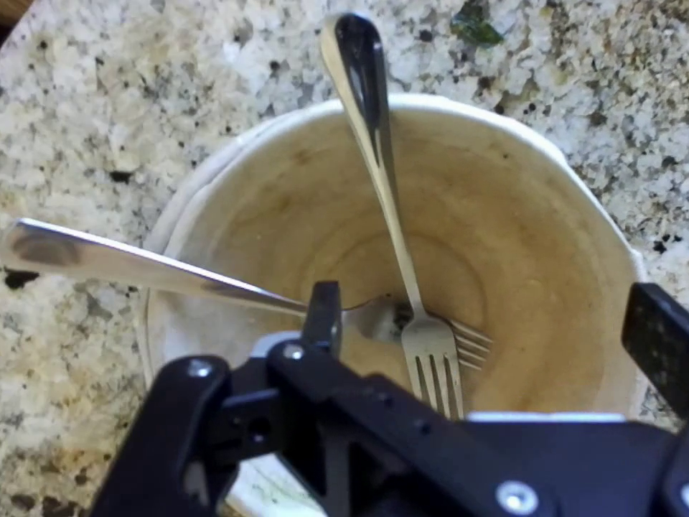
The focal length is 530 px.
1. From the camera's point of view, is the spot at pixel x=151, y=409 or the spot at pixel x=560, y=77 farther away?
The spot at pixel x=560, y=77, I'd say.
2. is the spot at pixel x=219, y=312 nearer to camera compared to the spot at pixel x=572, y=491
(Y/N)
N
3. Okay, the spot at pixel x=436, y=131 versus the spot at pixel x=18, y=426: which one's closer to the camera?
It looks like the spot at pixel x=436, y=131 is nearer.
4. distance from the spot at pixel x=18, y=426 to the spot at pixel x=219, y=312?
It's about 156 millimeters.
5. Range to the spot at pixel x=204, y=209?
Roughly 214 millimeters.
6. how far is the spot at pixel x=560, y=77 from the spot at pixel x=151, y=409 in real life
Just about 248 millimeters.
